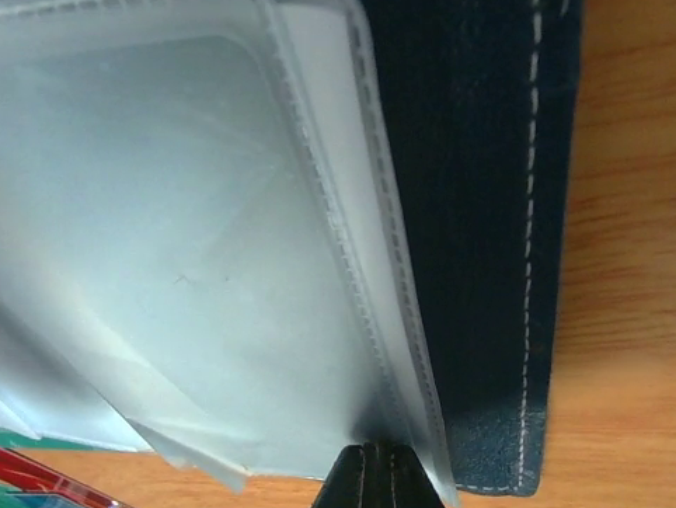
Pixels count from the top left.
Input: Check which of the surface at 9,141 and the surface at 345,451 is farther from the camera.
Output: surface at 345,451
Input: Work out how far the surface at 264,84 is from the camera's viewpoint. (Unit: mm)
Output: 48
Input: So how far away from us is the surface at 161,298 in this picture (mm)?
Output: 76
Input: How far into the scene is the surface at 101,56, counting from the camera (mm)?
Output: 50
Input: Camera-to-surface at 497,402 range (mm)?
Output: 78
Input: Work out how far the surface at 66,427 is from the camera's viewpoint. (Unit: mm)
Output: 129
